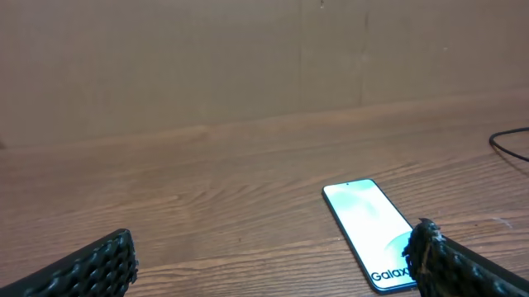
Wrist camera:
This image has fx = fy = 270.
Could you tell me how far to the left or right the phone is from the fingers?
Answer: Looks like 12.6 cm to the right.
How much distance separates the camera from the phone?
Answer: Maybe 30.4 cm.
